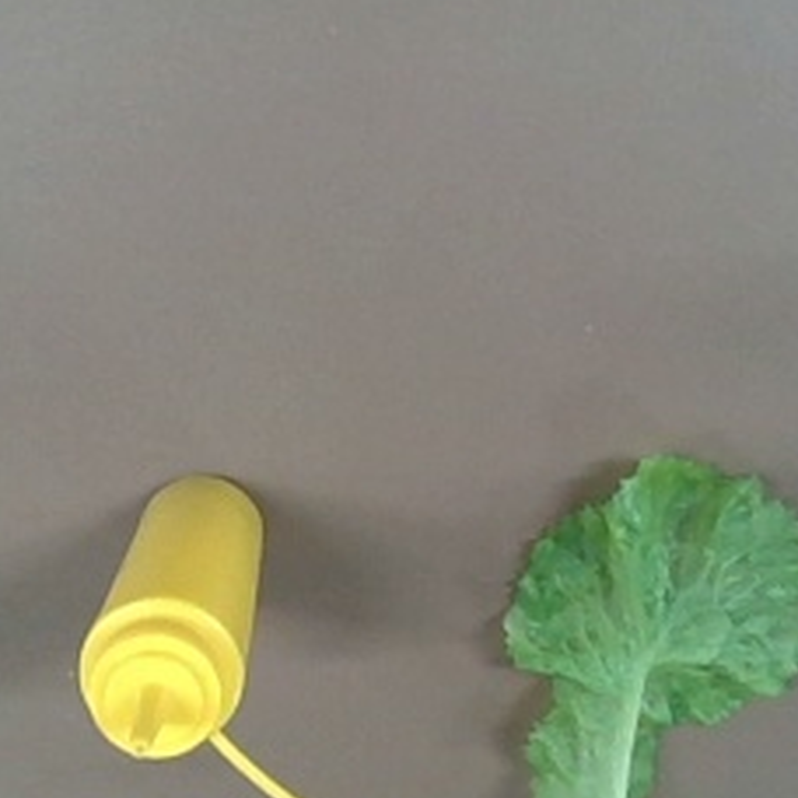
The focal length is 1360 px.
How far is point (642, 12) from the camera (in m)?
0.483
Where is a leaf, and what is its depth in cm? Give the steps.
Position in the image: (673, 603)
Opposite edges: (528, 765), (770, 497)
Size in pixels = sqrt((770 - 528)^2 + (765 - 497)^2) = 361 px
Real size ≈ 13.9 cm
Distance from the camera = focal length * real size / size in pixels = 1360 * 13.9 / 361 = 52.4 cm
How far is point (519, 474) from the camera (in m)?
0.518
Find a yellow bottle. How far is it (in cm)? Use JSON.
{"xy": [169, 645], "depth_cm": 37.9}
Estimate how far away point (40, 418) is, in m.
0.515
